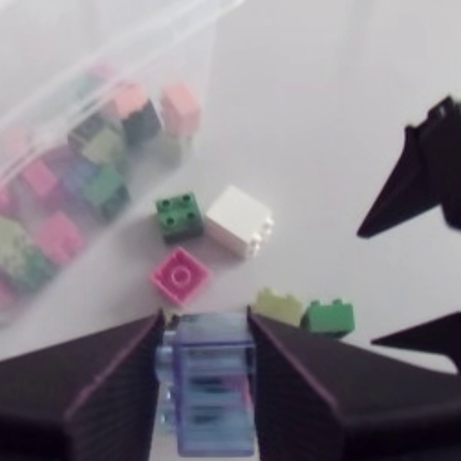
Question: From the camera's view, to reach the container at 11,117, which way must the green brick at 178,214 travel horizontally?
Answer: left

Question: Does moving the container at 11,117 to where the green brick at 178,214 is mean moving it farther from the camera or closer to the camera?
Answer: farther

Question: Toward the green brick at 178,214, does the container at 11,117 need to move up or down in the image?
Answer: down

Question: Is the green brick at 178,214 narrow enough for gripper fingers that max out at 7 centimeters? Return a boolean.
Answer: true

